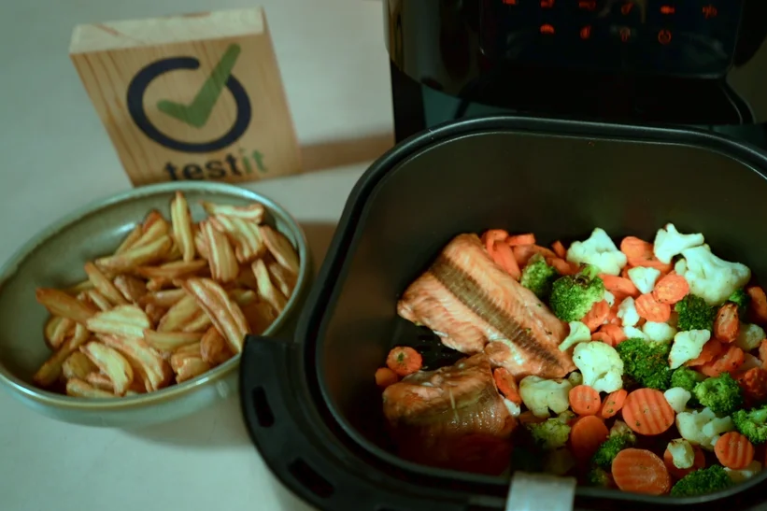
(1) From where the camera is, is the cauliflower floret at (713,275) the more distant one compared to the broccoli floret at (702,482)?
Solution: yes
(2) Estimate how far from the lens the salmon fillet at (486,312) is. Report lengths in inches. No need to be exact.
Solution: 24 inches
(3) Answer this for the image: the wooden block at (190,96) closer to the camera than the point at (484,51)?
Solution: no
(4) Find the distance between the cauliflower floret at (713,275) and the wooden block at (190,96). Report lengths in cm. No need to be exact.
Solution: 31 centimeters
